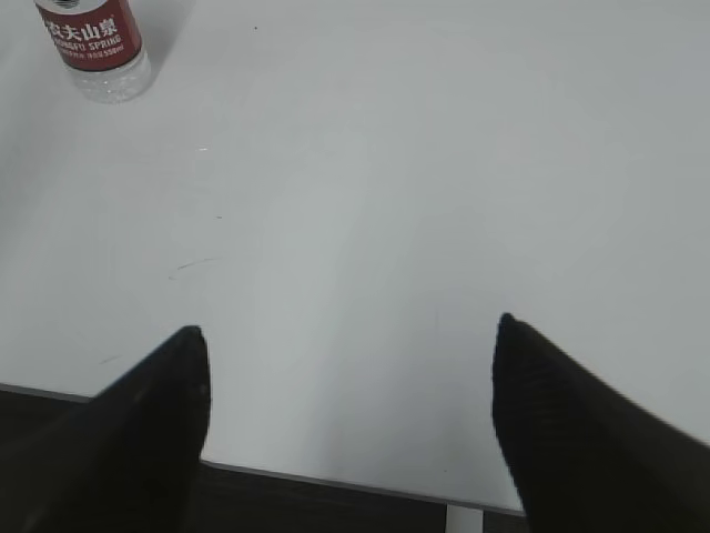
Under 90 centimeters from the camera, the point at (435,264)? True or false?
True
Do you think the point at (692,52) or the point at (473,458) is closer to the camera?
Pretty sure it's the point at (473,458).
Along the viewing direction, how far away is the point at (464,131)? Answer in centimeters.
Depth: 44 centimeters.
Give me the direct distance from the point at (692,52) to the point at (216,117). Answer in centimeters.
Estimated: 43 centimeters.
